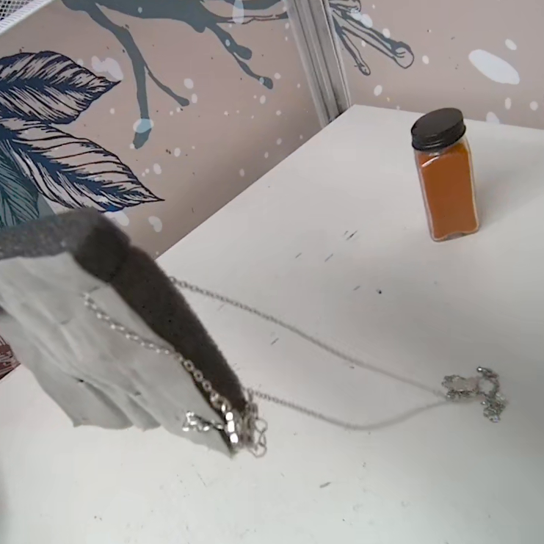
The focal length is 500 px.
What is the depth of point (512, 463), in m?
0.322
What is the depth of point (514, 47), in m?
0.536
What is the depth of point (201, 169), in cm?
76.7
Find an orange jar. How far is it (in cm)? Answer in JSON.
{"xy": [437, 133], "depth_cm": 41.7}
